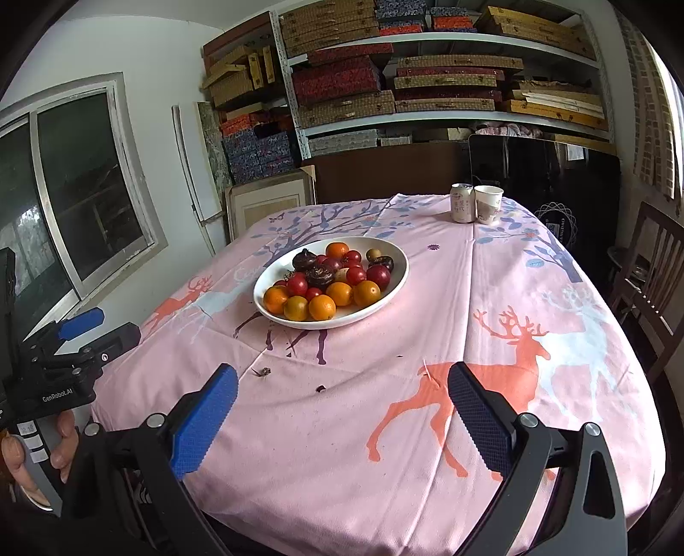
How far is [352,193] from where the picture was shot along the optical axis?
4.666 feet

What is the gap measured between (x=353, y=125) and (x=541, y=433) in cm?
151.4

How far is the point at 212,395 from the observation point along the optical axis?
0.086 m

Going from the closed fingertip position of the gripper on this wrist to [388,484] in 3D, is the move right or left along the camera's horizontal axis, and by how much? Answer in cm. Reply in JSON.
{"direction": "right", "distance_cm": 3.5}

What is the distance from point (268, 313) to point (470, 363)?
0.273 meters

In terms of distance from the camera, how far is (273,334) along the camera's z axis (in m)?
0.379

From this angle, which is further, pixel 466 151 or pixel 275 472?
pixel 466 151

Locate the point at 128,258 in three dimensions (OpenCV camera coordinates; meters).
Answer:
(-1.205, -0.186, 1.095)

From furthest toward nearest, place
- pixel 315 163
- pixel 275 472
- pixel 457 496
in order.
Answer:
pixel 315 163, pixel 275 472, pixel 457 496

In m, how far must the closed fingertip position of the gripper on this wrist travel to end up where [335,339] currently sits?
0.221

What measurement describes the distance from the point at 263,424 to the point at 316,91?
1446mm

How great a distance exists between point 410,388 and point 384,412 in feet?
0.124

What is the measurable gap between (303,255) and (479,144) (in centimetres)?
111.7

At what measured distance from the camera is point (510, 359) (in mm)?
252

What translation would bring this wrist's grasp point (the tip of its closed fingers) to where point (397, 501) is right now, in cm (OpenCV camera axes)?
(4.1, 12.7, 2.6)

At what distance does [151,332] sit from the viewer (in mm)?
417

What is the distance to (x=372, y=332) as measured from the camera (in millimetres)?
347

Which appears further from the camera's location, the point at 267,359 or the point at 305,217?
the point at 305,217

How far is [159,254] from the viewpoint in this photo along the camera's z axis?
121.1 centimetres

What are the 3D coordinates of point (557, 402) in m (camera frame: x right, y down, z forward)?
(0.220, 0.114, 0.186)

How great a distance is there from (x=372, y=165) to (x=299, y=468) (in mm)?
1415

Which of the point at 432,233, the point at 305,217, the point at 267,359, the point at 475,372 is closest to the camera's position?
the point at 475,372

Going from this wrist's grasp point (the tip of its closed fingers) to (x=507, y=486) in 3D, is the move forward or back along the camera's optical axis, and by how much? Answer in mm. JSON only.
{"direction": "back", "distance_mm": 89}

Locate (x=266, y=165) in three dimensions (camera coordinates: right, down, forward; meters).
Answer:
(-0.515, -0.835, 1.559)

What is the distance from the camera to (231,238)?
164.6 centimetres

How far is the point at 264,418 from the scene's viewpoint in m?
0.252
